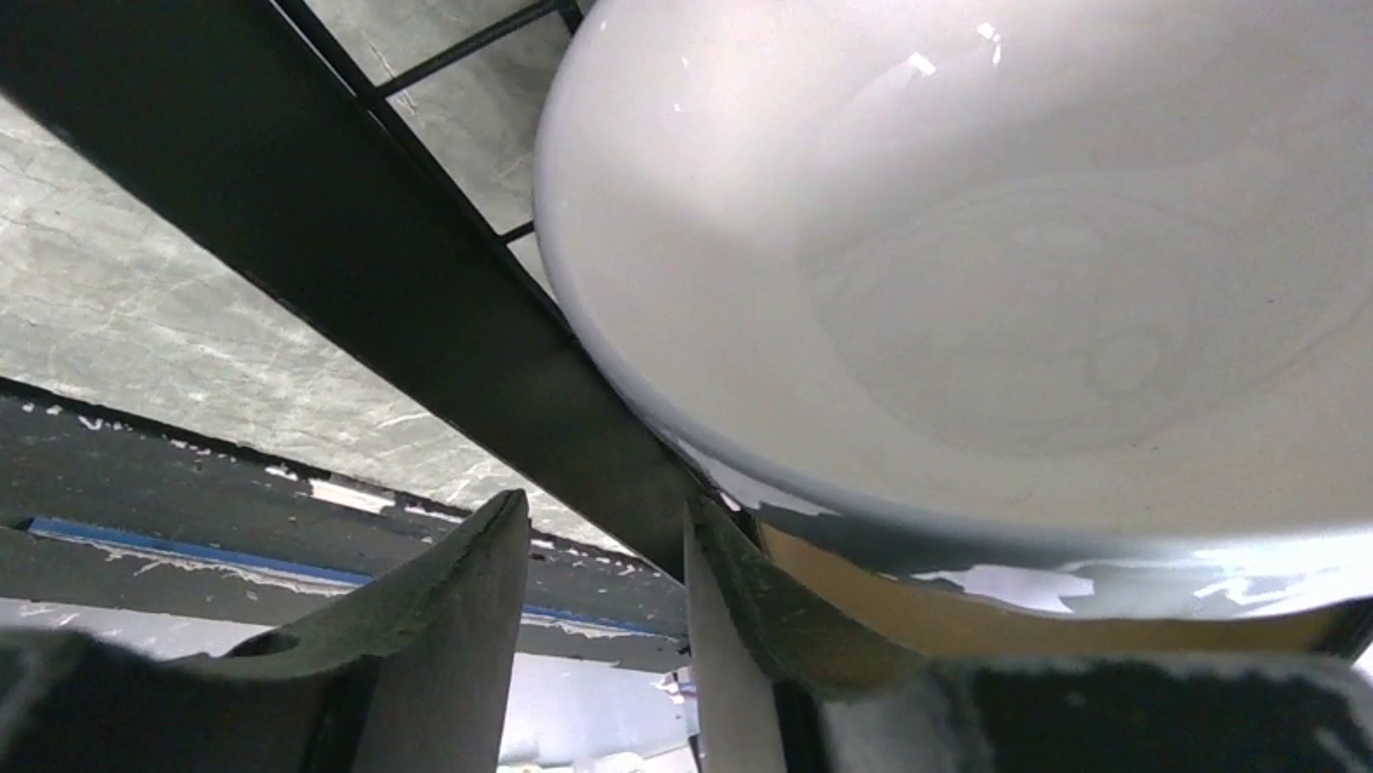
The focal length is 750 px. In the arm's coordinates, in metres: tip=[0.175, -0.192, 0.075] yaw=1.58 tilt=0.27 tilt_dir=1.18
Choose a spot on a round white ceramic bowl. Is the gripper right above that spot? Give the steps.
Round white ceramic bowl: pixel (957, 242)
Where the gripper would land: (542, 259)
Error right in the image: about 0.055 m
Error up in the image: about 0.058 m
Image right, in the arm's axes = (cos(yaw), sin(yaw)) = (cos(1.58), sin(1.58)) = (-0.009, 1.000)
Image up, in the arm's axes = (-sin(yaw), cos(yaw)) = (-1.000, -0.009)
Move = error right * image right + error up * image up = 0.055 * (-0.009, 1.000) + 0.058 * (-1.000, -0.009) = (-0.058, 0.054) m
New position = tip + move = (0.175, -0.192) + (-0.058, 0.054) = (0.117, -0.138) m
Distance to move = sqrt((-0.058)^2 + 0.054^2) = 0.079 m
Lined up (within 0.02 m)? 0.079 >= 0.02, so no
